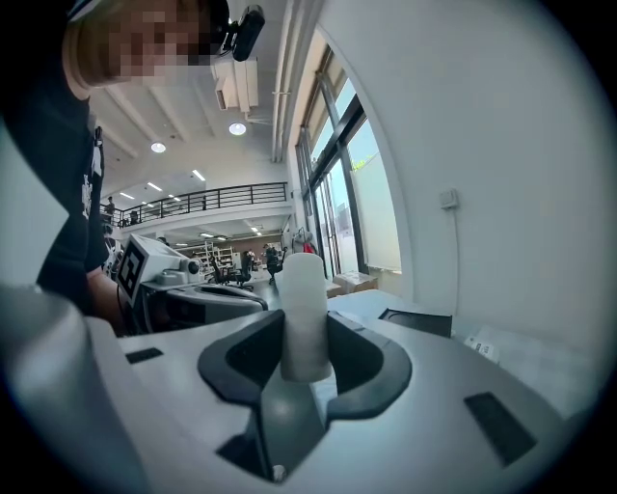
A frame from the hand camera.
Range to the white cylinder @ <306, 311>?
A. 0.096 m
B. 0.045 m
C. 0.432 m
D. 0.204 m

A

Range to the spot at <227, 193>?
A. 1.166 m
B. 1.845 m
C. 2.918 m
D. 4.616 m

D

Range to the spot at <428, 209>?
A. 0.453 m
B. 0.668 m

B

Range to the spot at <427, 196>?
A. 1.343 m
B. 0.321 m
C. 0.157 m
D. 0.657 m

D

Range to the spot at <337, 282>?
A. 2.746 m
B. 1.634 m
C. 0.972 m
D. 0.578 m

B

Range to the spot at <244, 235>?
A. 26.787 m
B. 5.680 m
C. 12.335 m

B

